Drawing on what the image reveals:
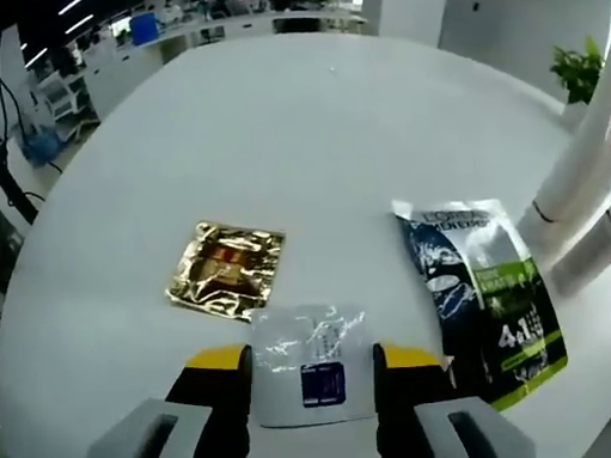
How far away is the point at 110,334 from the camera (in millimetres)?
118

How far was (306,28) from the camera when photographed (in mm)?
2279

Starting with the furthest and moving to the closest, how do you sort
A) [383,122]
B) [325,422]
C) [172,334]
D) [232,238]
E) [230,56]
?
[230,56]
[383,122]
[232,238]
[172,334]
[325,422]

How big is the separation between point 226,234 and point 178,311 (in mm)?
61

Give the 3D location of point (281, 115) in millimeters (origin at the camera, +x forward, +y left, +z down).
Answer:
(269, 27, -131)

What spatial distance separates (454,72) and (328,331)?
2.393 ft

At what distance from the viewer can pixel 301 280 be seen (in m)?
0.146

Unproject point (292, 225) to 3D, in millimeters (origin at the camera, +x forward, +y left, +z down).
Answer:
(171, 9, -2)

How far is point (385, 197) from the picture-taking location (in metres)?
0.187

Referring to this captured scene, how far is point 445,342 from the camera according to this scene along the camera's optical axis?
4.60 inches

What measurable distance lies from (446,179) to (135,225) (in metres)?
0.273

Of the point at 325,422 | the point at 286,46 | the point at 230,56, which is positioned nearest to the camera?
the point at 325,422

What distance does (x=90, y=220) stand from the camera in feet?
0.586

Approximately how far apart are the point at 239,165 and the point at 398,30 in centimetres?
268.9

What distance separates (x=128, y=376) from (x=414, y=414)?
150 mm

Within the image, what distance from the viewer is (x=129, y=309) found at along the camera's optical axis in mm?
130

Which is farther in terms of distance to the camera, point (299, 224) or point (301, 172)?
point (301, 172)

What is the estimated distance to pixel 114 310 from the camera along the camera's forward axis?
0.129 metres

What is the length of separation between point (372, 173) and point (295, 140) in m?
0.082

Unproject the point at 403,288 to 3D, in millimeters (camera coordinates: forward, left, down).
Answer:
(141, -59, 35)

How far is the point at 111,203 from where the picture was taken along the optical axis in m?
0.190

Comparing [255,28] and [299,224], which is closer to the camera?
[299,224]

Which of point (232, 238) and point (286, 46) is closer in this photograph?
point (232, 238)
